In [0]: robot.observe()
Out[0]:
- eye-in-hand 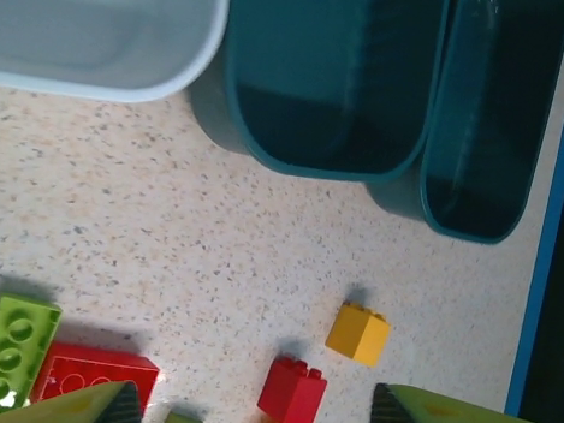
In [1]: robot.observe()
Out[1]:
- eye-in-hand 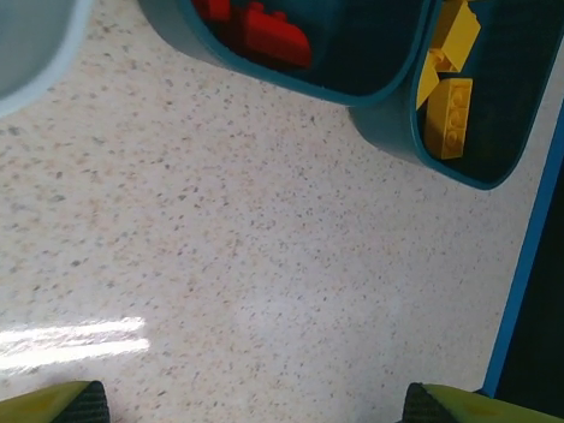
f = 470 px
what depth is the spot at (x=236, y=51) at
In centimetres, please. 24.7 cm.
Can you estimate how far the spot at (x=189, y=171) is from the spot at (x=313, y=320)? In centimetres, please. 17.0 cm.
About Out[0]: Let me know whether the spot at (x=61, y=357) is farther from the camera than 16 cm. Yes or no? Yes.
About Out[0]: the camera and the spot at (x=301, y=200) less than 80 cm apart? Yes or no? Yes.
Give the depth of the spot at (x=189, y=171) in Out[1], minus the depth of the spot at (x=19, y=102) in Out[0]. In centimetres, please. 5.3 cm.
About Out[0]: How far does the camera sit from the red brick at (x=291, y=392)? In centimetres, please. 33.4 cm.
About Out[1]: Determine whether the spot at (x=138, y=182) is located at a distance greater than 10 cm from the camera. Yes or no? Yes.
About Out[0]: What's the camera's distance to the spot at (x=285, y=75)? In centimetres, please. 32.1 cm.
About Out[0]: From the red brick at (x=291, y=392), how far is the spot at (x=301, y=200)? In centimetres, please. 14.1 cm.
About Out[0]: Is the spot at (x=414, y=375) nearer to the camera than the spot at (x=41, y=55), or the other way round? The spot at (x=41, y=55).
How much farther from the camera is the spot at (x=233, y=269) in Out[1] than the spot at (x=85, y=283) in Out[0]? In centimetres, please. 5.7 cm.
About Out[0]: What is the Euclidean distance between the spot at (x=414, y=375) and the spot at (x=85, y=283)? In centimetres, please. 36.0 cm.
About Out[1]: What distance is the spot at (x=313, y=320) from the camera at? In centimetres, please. 37.7 cm.
